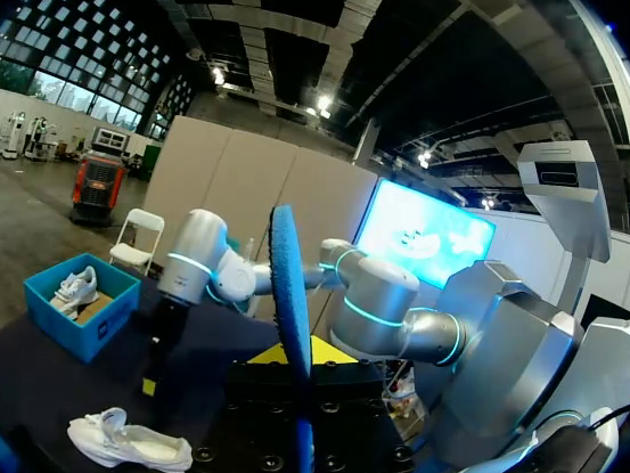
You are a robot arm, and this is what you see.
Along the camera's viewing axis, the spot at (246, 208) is 2.34 metres out.
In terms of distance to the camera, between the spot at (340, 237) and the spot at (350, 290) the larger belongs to the spot at (340, 237).
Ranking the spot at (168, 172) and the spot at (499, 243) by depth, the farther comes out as the spot at (168, 172).
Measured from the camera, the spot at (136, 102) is 4.84 metres away.
